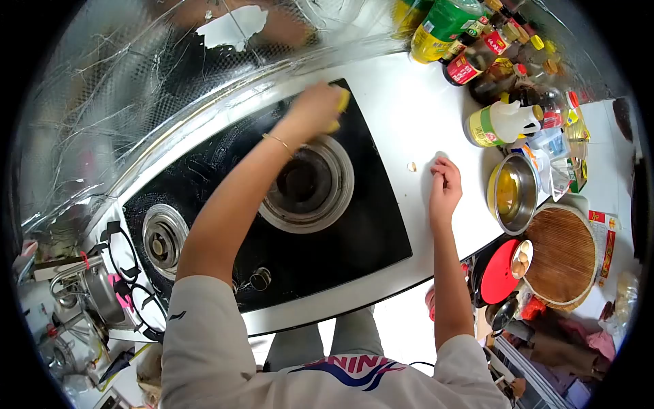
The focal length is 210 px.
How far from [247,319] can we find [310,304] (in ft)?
0.556

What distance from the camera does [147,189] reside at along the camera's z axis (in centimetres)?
41.4

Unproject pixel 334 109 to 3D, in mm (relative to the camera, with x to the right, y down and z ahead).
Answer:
(12, -183, 343)

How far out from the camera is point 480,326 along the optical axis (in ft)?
4.168

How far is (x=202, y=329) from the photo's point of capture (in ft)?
0.494

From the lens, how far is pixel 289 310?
0.443 m

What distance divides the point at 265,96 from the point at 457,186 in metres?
0.447

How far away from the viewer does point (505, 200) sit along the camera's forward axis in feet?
1.335

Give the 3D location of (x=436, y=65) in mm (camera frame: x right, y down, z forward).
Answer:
(273, -364, 376)

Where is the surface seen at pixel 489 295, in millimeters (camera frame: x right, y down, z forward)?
(687, 356, 639)

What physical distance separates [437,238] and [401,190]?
12.6cm

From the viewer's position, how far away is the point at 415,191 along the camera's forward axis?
1.371 feet

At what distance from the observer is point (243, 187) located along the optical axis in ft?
0.761

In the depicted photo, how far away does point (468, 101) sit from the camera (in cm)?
39.0

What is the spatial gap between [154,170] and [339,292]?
59.1 centimetres

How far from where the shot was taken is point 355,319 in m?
0.681

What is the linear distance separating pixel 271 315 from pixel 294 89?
52.0cm
